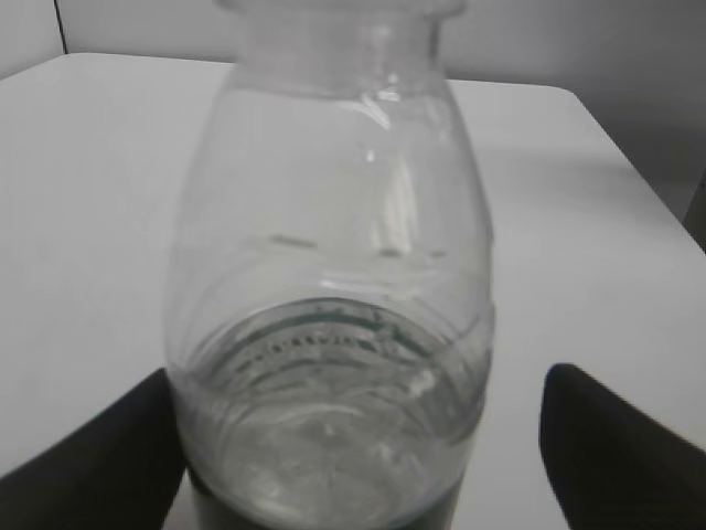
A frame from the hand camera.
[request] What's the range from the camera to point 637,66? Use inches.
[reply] about 21.9 inches
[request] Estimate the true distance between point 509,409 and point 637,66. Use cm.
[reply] about 48.0 centimetres
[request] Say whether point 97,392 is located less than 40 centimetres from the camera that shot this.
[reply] yes
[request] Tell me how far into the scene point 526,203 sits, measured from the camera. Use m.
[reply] about 0.358 metres
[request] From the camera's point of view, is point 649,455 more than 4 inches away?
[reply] no
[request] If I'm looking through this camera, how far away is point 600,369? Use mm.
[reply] about 239 millimetres
